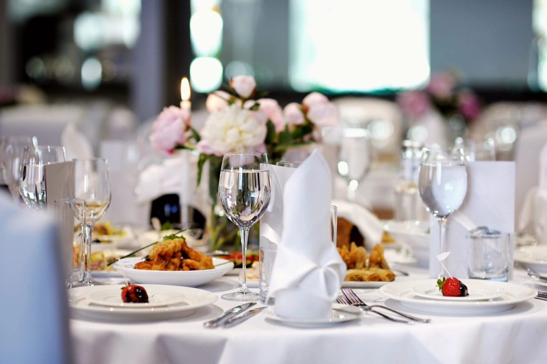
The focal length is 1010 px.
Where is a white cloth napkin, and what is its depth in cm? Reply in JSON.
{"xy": [306, 246], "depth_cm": 140.7}
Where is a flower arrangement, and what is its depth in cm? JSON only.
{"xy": [240, 134], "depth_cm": 185.5}
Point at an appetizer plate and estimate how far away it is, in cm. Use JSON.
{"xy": [454, 305], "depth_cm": 145.3}
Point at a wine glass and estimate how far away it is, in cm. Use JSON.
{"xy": [244, 201], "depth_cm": 153.5}
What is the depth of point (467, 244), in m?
1.70
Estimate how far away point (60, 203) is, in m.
1.66
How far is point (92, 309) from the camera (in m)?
1.39
